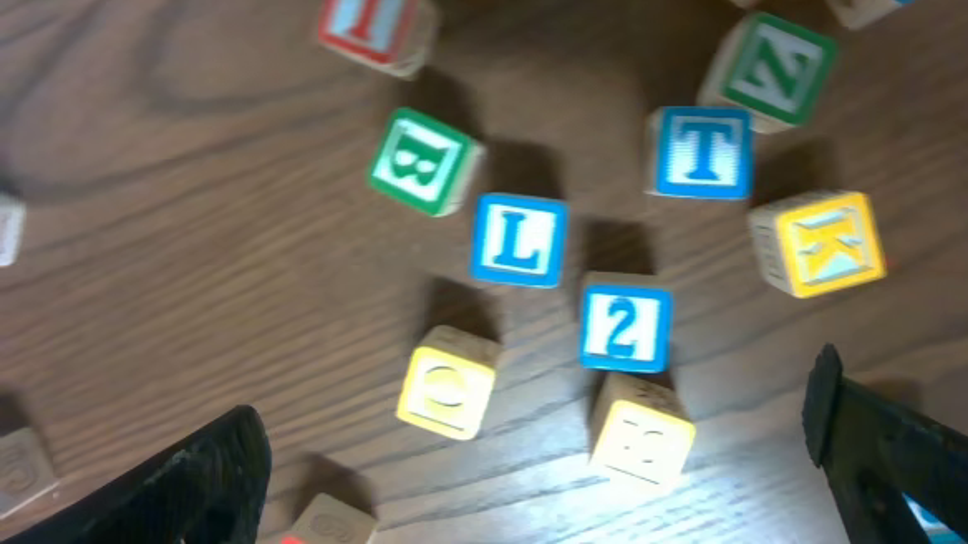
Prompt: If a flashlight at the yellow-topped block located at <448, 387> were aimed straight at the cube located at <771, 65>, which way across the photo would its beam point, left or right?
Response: Right

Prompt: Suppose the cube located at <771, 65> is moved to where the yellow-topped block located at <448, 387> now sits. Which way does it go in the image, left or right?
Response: Left

